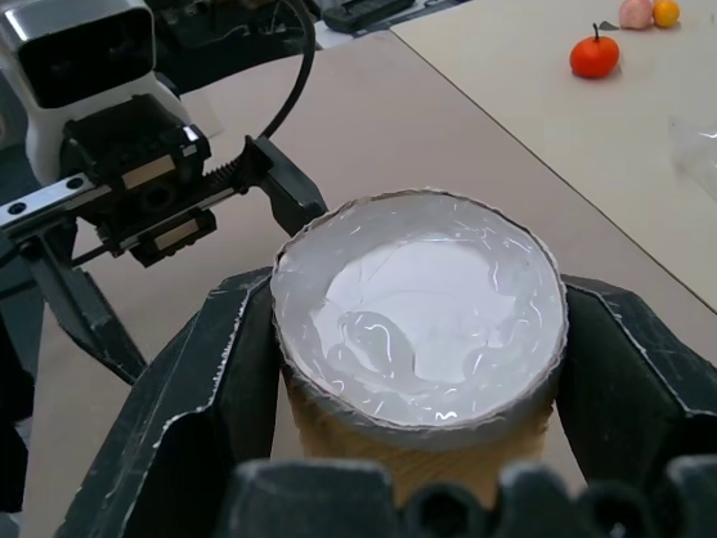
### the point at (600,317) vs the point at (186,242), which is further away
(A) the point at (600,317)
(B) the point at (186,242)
B

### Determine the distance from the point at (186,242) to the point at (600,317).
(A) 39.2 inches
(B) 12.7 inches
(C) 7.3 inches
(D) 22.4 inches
C

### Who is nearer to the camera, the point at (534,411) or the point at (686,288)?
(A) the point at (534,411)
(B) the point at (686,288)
A

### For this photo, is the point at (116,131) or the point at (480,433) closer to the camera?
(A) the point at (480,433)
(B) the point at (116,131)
A

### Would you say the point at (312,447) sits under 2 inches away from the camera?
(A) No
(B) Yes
A

